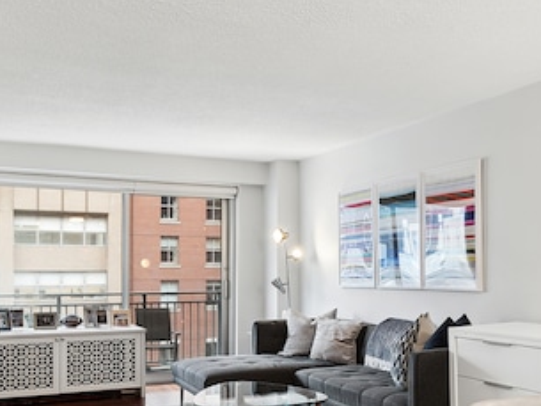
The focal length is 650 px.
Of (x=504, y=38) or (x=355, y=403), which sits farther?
(x=355, y=403)

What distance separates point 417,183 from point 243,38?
2.35 metres

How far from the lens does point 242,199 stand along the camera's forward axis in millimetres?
7510

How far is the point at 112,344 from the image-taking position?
20.1ft

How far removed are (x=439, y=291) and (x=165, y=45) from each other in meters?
2.80

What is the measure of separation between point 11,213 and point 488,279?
186 inches

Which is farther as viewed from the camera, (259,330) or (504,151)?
(259,330)

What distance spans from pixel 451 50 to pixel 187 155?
3.85 m

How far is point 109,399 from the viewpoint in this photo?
6.01m

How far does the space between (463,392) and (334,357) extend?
179cm

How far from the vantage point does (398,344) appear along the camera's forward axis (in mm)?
4585

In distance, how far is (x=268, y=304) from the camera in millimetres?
7471

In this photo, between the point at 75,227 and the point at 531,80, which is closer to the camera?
the point at 531,80

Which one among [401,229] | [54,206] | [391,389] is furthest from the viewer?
[54,206]

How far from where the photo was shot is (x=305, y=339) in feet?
19.3

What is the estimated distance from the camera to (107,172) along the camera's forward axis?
6668 millimetres

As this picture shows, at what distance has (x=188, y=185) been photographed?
7245 mm

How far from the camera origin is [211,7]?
3119 mm

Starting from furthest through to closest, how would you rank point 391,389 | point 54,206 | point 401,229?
point 54,206, point 401,229, point 391,389

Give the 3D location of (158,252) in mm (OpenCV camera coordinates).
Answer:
(-1260, 572, 7315)

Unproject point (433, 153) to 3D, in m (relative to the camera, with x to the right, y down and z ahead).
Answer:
(1.31, -0.39, 5.20)

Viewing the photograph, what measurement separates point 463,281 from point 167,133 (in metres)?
2.88

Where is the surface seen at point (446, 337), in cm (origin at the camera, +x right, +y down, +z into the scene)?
(114, 87, 410)
